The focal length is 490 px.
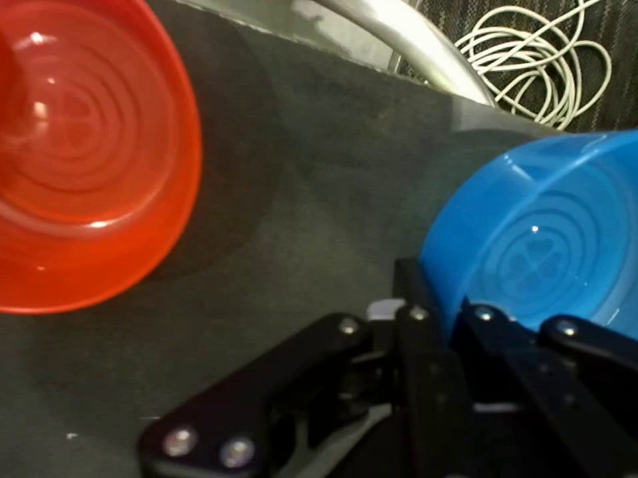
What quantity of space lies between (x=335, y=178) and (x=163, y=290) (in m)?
0.09

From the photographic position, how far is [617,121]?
111.2 centimetres

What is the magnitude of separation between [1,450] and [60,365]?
5.9cm

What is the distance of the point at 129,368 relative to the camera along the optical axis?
9.22 inches

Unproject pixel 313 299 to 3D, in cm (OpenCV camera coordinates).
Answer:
(-0.3, 2.8, 22.7)

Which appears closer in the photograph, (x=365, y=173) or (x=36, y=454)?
(x=365, y=173)

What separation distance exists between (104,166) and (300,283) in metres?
0.10

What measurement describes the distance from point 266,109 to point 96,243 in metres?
0.09

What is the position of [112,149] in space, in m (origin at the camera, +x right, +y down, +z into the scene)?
(-0.082, -0.036, 0.199)

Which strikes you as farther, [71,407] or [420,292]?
[71,407]

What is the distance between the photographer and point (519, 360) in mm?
98

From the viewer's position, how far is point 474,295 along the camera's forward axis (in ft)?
0.62

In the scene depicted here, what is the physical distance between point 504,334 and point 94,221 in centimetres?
16.8

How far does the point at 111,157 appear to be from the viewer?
7.85 inches

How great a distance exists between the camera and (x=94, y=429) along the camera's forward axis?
244 millimetres

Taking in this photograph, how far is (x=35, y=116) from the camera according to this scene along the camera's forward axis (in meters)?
0.19

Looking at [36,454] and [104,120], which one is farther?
[36,454]

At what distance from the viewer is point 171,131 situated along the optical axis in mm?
197

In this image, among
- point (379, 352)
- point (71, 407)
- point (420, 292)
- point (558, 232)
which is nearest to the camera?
point (379, 352)

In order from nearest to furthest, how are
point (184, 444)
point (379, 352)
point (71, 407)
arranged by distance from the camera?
point (184, 444) → point (379, 352) → point (71, 407)

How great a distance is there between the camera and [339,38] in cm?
103.4

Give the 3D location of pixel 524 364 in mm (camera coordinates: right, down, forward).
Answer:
(41, 25, 97)

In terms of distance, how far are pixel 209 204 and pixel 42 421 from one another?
0.455 ft
